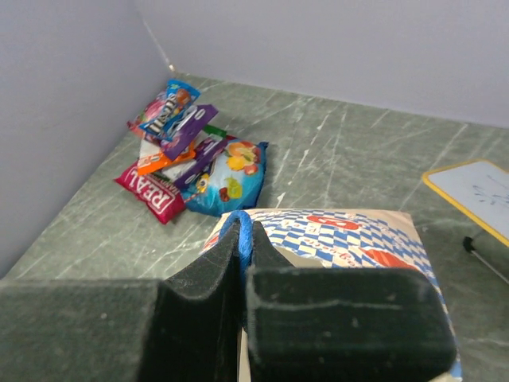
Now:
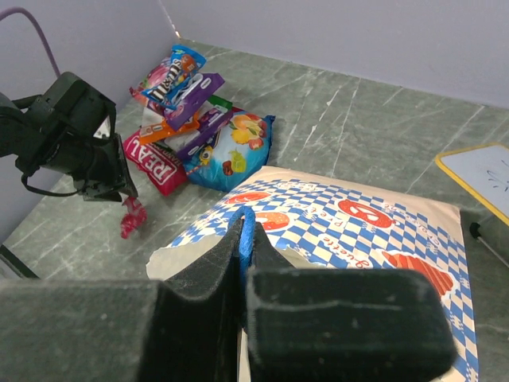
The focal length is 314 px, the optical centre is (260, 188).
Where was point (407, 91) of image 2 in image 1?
[393, 113]
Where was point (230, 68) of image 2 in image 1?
[223, 98]
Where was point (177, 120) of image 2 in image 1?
[174, 150]
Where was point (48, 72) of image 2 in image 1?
[50, 110]
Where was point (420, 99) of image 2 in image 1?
[406, 120]
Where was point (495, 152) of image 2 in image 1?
[480, 167]
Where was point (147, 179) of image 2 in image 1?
[146, 209]
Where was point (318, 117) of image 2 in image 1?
[310, 141]
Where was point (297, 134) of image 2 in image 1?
[291, 158]
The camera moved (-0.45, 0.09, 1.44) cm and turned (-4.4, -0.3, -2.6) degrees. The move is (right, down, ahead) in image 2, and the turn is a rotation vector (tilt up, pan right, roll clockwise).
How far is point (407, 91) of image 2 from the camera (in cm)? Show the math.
Same point in image 1: (393, 113)
Lens distortion: small
With the camera's turn undone = (393, 113) rotated by (4.4, 0.3, 2.6) degrees = (402, 93)
Parallax in x = 402 - 407 = -5 px, too small to triangulate
Estimated depth ~ 64.1 cm
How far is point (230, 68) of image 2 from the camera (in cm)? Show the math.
Same point in image 1: (223, 98)
Lens distortion: small
With the camera's turn undone = (223, 98) rotated by (4.4, 0.3, 2.6) degrees = (229, 70)
Parallax in y = 70 - 68 = 2 px, too small to triangulate
Estimated depth ~ 80.4 cm
